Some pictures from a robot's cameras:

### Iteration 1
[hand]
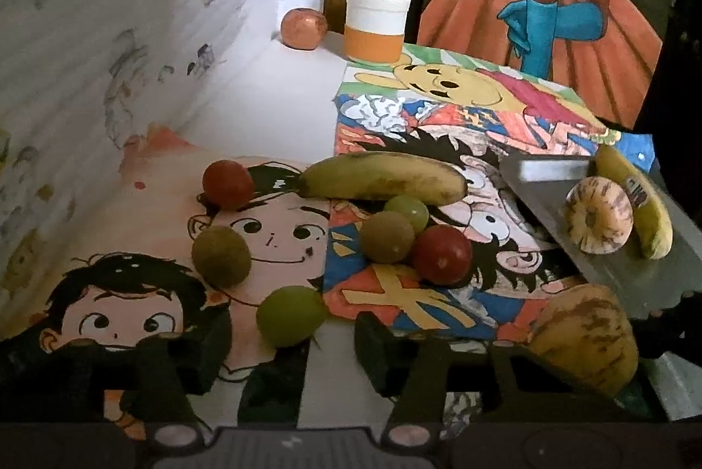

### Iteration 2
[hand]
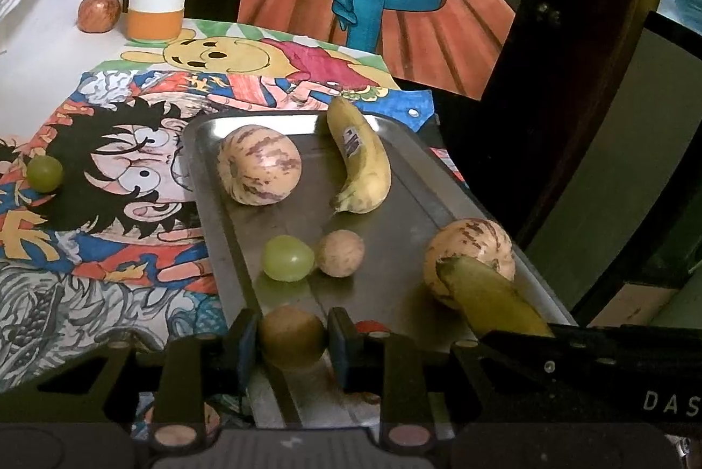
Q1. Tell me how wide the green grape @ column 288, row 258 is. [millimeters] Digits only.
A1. 29

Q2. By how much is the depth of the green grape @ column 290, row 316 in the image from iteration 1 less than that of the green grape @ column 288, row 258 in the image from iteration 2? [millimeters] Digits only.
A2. 52

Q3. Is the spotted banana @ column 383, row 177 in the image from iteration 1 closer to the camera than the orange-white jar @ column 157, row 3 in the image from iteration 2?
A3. Yes

